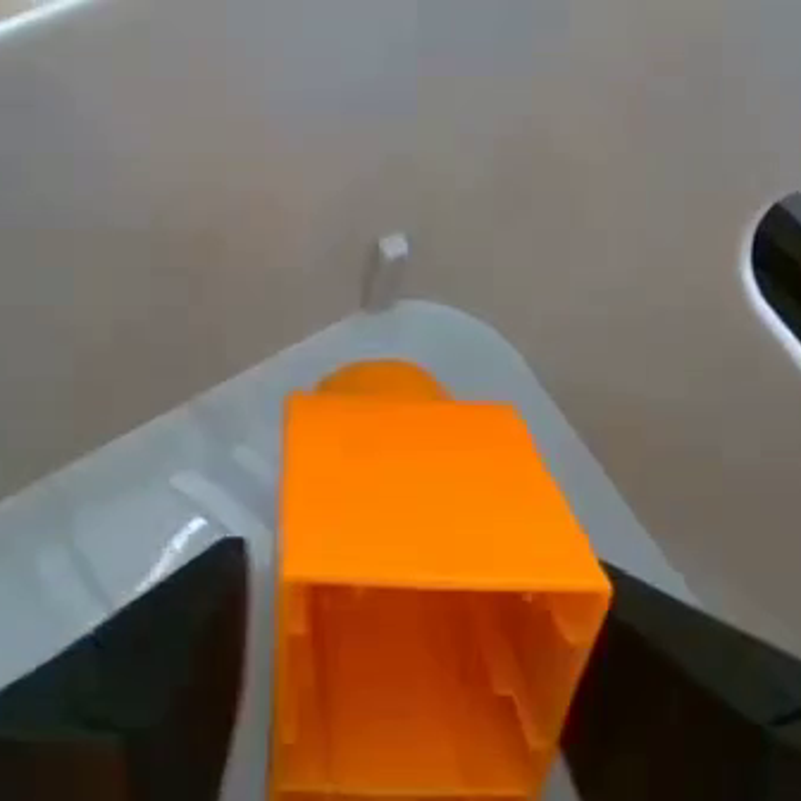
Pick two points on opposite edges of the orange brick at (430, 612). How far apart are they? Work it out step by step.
Physical span ≈ 3.1 cm
Edges: (277, 607), (603, 618)
Span in the image = √((603 - 277)² + (618 - 607)²) = 326 px
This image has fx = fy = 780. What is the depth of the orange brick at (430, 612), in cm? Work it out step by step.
Depth = focal length · physical span / span in the image = 780 · 3.1 / 326 = 7.4 cm
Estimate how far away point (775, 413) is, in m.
0.09
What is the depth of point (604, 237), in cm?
10.7
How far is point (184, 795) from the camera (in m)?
0.07
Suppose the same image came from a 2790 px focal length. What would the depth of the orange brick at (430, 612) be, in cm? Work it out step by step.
Depth = focal length · physical span / span in the image = 2790 · 3.1 / 326 = 26.5 cm
